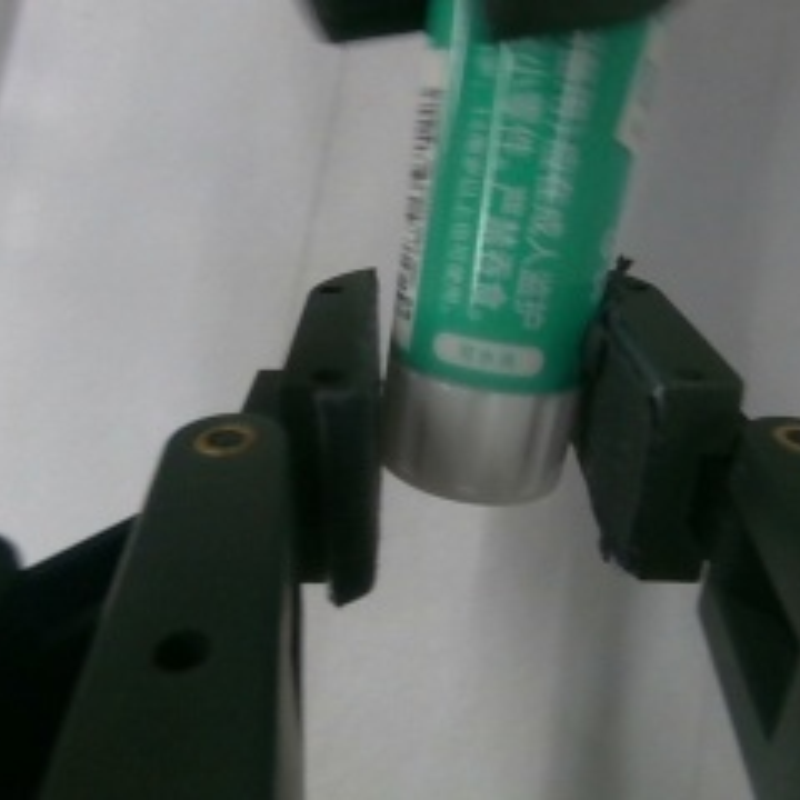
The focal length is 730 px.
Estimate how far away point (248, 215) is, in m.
0.170
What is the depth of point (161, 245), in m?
0.178
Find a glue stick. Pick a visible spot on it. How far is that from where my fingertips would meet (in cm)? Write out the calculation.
Where the fingertips would meet: at (458, 369), depth ~ 10.8 cm
Glue stick: at (528, 111), depth ~ 7.3 cm
Ahead = object depth - fingertip depth = 7.3 - 10.8 = -3.5 cm
Right of the fingertips ~ 0.6 cm
Down from the fingertips ~ -2.5 cm
Total distance = sqrt(ahead**2 + right**2 + down**2) = sqrt((-3.5)**2 + 0.6**2 + (-2.5)**2) = 4.3 cm
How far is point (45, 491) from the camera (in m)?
0.178
